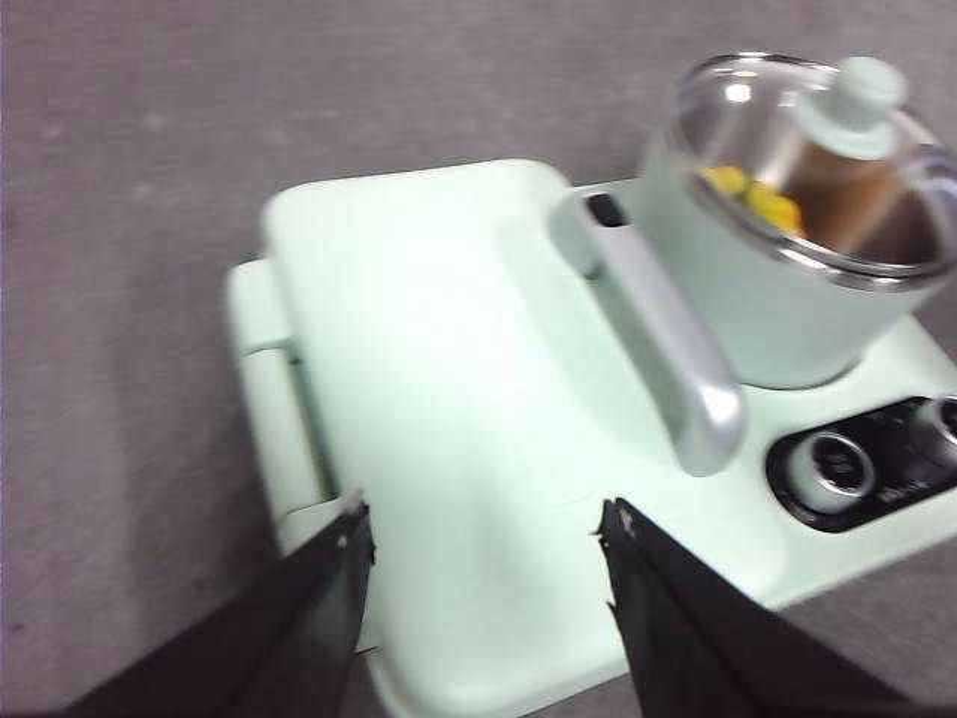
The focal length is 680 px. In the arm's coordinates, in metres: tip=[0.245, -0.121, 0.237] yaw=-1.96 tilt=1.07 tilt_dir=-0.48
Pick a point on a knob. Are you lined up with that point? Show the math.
Knob: at (829, 470)
Going straight down, the gripper lands at: (437, 703)
Gap right in the picture: about 0.176 m
Gap up in the picture: about 0.104 m
Picture right, in the arm's axes = (cos(yaw), sin(yaw)) = (cos(-1.96), sin(-1.96)) = (-0.379, -0.925)
Picture up, in the arm's axes = (-sin(yaw), cos(yaw)) = (0.925, -0.379)
Move = gap right * picture right + gap up * picture up = 0.176 * (-0.379, -0.925) + 0.104 * (0.925, -0.379) = (0.029, -0.202) m
Target = tip + move = (0.245, -0.121) + (0.029, -0.202) = (0.274, -0.323) m
Distance to move = sqrt(0.029^2 + (-0.202)^2) = 0.204 m
Lined up (within 0.02 m)? 0.204 >= 0.02, so no
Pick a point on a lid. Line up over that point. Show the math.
Lid: at (848, 186)
Going straight down, the gripper lands at: (437, 703)
Gap right in the picture: about 0.211 m
Gap up in the picture: about 0.255 m
Picture right, in the arm's axes = (cos(yaw), sin(yaw)) = (cos(-1.96), sin(-1.96)) = (-0.379, -0.925)
Picture up, in the arm's axes = (-sin(yaw), cos(yaw)) = (0.925, -0.379)
Move = gap right * picture right + gap up * picture up = 0.211 * (-0.379, -0.925) + 0.255 * (0.925, -0.379) = (0.156, -0.292) m
Target = tip + move = (0.245, -0.121) + (0.156, -0.292) = (0.401, -0.413) m
Distance to move = sqrt(0.156^2 + (-0.292)^2) = 0.331 m
Lined up already (within 0.02 m)? 0.331 >= 0.02, so no
